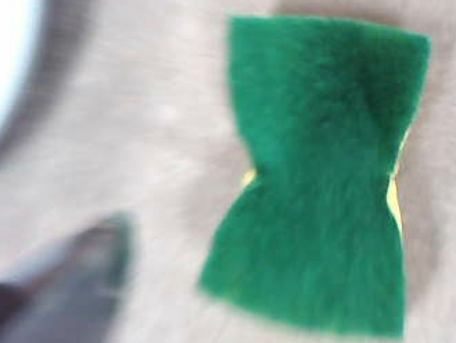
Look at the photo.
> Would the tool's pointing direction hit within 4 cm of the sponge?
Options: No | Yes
Yes
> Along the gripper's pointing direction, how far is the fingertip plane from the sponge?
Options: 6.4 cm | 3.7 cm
6.4 cm
